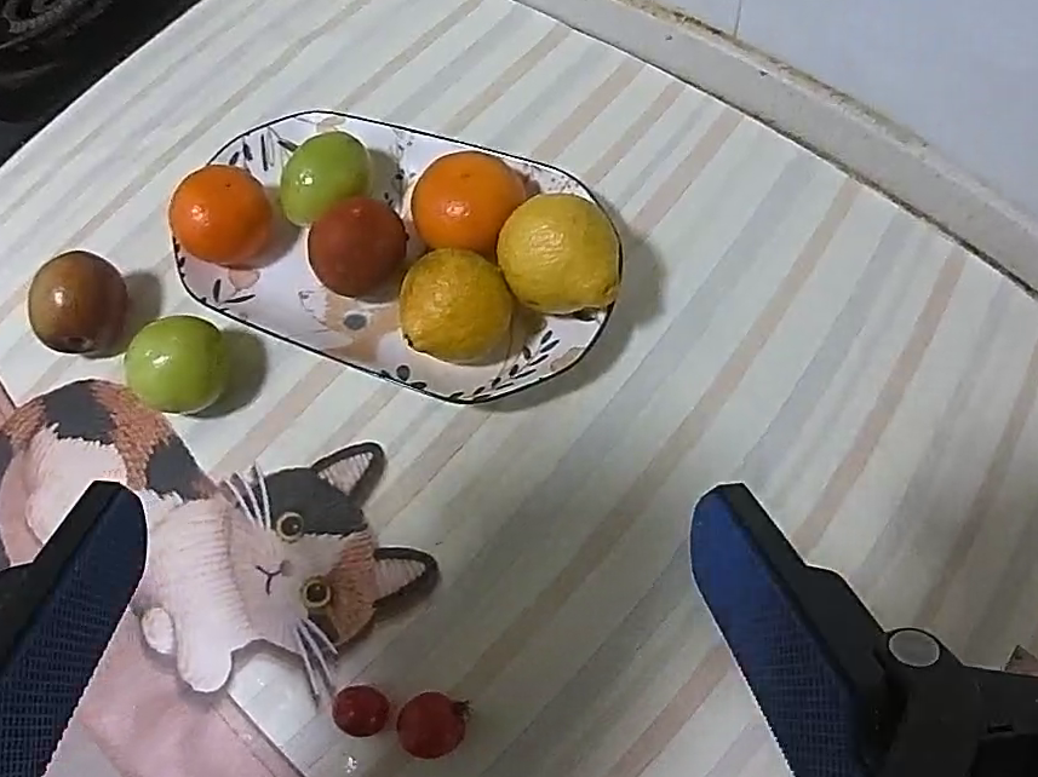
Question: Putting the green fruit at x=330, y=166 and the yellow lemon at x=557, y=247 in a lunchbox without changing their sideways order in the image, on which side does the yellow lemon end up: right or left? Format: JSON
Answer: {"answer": "right"}

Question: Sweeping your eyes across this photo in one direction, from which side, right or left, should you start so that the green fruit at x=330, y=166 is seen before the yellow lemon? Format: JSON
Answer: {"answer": "left"}

